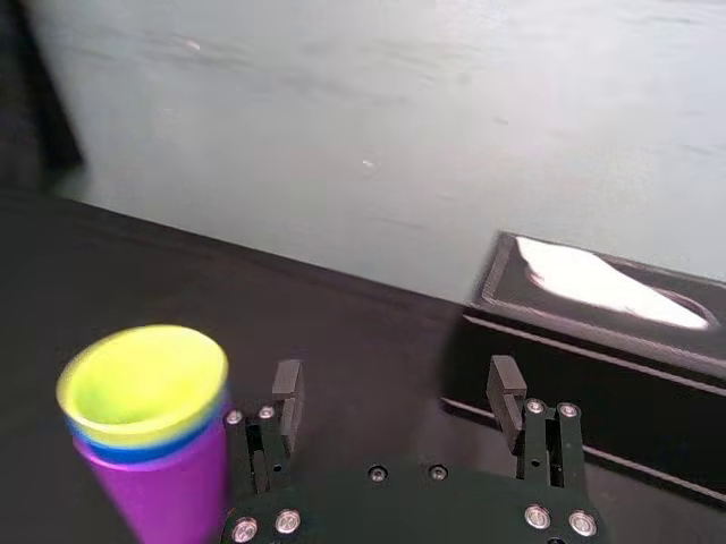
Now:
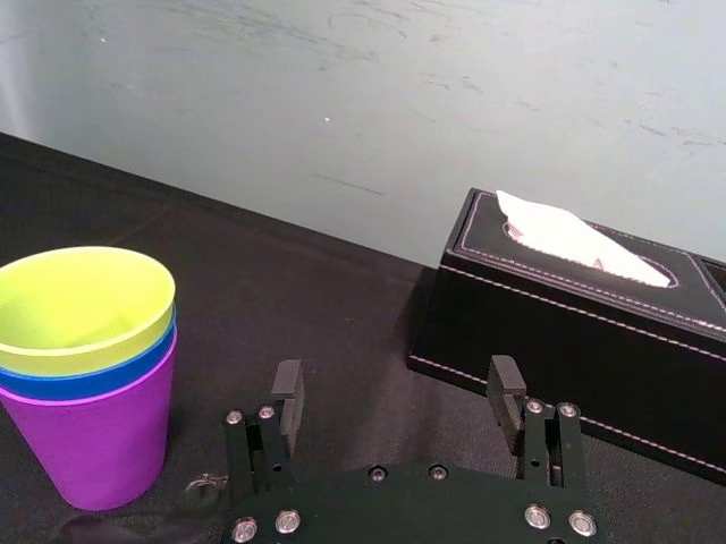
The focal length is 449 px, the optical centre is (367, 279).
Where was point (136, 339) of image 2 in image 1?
[192, 415]
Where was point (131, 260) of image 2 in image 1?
[187, 339]
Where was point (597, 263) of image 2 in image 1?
[625, 307]
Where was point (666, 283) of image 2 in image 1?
[701, 324]
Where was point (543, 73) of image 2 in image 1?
[573, 102]
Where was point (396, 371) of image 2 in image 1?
[432, 414]
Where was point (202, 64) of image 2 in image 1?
[249, 122]
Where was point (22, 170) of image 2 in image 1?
[100, 239]
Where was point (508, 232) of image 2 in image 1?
[531, 277]
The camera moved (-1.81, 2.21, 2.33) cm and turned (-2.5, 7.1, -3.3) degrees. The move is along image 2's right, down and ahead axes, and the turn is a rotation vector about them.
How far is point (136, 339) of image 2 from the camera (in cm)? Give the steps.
Match in image 1: (192, 415)
Lens distortion: small
Corrected for the turn = (192, 415) rotated by (2.5, -7.1, 3.3) degrees = (119, 389)
Disparity in y = 389 - 339 = 50 px
Pixels from centre = 389 - 279 = 110 px
Depth = (focal length · move down - pixels from centre · move ahead) / disparity = (449 · 2.21 - 110 · 2.33) / 50 = (992.29 - 256.3) / 50 = 735.99 / 50 = 14.7 cm
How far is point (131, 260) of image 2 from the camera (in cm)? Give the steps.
Match in image 1: (187, 339)
Lens distortion: small
Corrected for the turn = (187, 339) rotated by (2.5, -7.1, 3.3) degrees = (117, 309)
Disparity in y = 309 - 260 = 49 px
Pixels from centre = 309 - 279 = 30 px
Depth = (focal length · move down - pixels from centre · move ahead) / disparity = (449 · 2.21 - 30 · 2.33) / 49 = (992.29 - 69.9) / 49 = 922.39 / 49 = 18.8 cm
